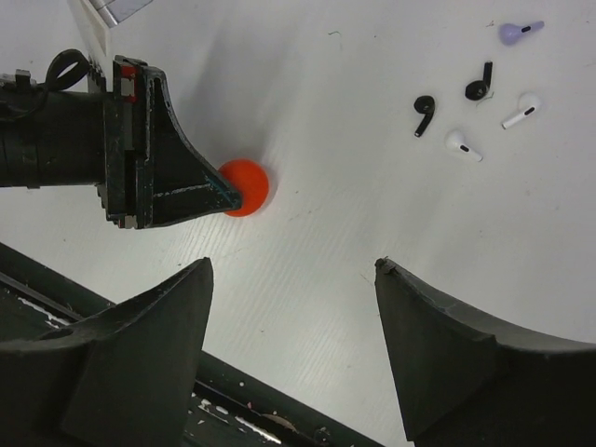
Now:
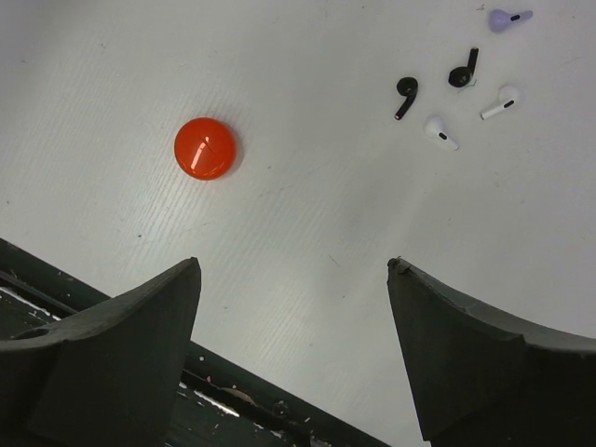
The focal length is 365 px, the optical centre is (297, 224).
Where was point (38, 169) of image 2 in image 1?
[89, 209]
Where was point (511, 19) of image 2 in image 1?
[522, 30]
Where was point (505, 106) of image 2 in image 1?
[525, 114]
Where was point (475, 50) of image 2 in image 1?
[489, 64]
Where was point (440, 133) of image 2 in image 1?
[462, 146]
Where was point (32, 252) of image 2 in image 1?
[84, 285]
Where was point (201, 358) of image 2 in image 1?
[241, 384]
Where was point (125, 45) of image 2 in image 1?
hidden
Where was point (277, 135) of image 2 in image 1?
[302, 161]
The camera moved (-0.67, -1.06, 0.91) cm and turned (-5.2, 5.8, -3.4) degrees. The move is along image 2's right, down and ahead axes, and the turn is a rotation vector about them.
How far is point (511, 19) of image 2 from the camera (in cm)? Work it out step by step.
In image 1: (522, 30)
Lens distortion: small
Without the rotation = (522, 30) rotated by (5.2, -5.8, 3.4) degrees = (495, 11)
Parallax in x = 495 - 511 = -16 px
Pixels from centre = 495 - 297 = 198 px
Depth = (focal length * move right - pixels from centre * move ahead) / parallax = (365 * (-0.67) - 198 * 0.91) / (-16) = (-244.55 - 180.18) / (-16) = -424.73 / (-16) = 26.5 cm
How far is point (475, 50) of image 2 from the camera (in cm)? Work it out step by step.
In image 1: (489, 64)
Lens distortion: small
Without the rotation = (489, 64) rotated by (5.2, -5.8, 3.4) degrees = (461, 43)
Parallax in x = 461 - 475 = -14 px
Pixels from centre = 461 - 297 = 164 px
Depth = (focal length * move right - pixels from centre * move ahead) / parallax = (365 * (-0.67) - 164 * 0.91) / (-14) = (-244.55 - 149.24) / (-14) = -393.79 / (-14) = 28.1 cm
